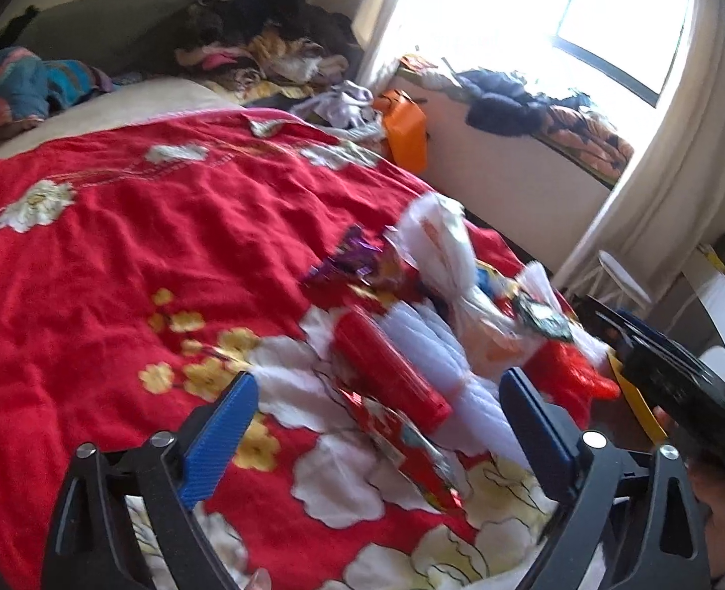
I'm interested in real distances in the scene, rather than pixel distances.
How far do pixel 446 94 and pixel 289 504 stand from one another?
1.813 m

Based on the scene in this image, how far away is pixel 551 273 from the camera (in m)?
1.415

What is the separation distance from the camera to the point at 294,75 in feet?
4.290

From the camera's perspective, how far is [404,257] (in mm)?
267

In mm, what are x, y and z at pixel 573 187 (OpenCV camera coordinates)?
(1005, -517, 1161)

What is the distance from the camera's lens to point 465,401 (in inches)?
6.91

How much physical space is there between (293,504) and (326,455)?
3.5cm

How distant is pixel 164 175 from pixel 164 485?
1.255ft

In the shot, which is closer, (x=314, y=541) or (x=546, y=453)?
(x=546, y=453)

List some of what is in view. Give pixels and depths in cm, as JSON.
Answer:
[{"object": "red flowered blanket", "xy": [123, 254], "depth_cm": 20.9}, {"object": "white plastic bag", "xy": [440, 244], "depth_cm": 24.5}, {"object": "red tube", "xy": [390, 370], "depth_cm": 18.1}, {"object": "purple wrapper", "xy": [347, 262], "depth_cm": 25.1}]

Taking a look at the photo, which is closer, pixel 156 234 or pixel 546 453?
pixel 546 453

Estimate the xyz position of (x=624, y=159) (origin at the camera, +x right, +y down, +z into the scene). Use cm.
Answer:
(118.8, -61.9, 92.5)

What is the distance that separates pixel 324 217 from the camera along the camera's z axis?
323 mm

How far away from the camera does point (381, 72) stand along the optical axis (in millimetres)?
1485

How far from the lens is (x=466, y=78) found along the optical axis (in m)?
1.353

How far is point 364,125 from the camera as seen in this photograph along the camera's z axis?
4.301 ft

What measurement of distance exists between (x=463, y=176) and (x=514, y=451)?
1648 mm

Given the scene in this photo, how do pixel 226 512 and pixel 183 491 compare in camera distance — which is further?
pixel 226 512
